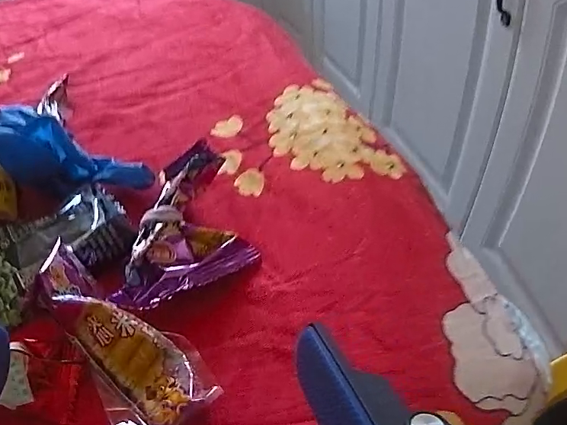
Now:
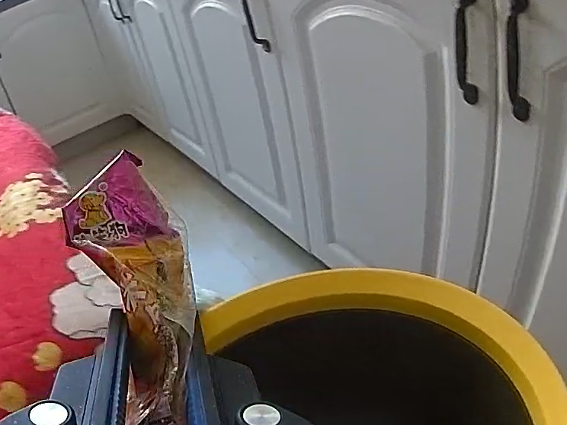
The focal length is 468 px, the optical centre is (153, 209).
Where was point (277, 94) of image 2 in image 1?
[495, 72]
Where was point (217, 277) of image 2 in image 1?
hidden
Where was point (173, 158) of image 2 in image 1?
hidden
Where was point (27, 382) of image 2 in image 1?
out of view
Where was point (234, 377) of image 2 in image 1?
on the gripper
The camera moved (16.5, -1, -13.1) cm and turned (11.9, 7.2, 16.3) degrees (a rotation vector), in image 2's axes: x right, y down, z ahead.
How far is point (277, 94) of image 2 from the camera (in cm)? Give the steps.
Same point in image 1: (495, 72)
Lens distortion: too large to triangulate
Depth by eye ≈ 77.3 cm
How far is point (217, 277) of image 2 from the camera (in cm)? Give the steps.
Same point in image 1: hidden, so can't triangulate
Depth by eye ≈ 109.2 cm
